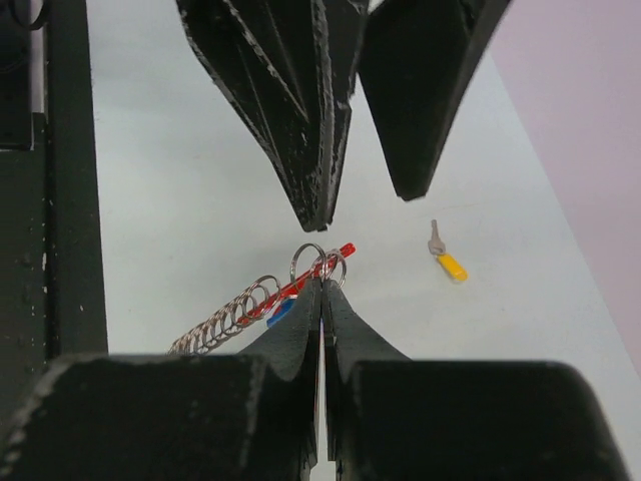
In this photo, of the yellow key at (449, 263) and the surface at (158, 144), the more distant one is the yellow key at (449, 263).
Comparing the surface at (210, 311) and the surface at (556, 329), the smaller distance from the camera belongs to the surface at (210, 311).
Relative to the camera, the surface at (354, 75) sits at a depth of four inches.
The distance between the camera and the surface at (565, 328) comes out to twenty-two inches.
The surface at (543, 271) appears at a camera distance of twenty-three inches.
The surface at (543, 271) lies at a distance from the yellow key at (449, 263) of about eight inches.
